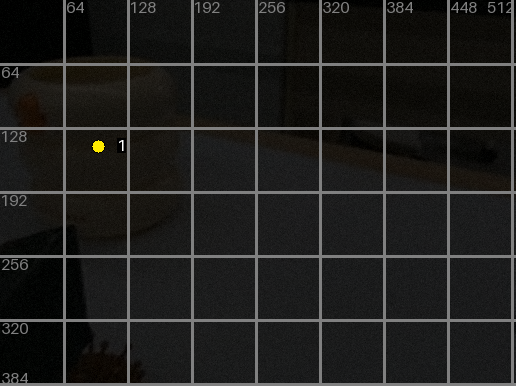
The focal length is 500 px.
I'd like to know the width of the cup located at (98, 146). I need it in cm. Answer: roughly 9.6 cm
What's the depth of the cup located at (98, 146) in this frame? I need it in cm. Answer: Approximately 28.9 cm.
